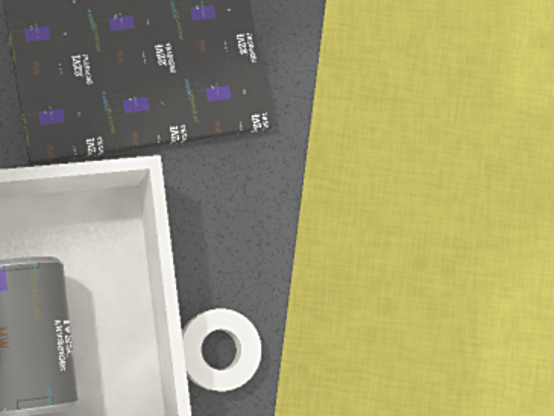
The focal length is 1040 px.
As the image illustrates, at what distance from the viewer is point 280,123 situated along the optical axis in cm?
85.8

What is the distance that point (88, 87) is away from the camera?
31.80 inches

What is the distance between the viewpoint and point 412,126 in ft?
5.623

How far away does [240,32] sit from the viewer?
33.28 inches

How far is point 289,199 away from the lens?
2.790ft

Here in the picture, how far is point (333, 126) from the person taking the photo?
1680mm
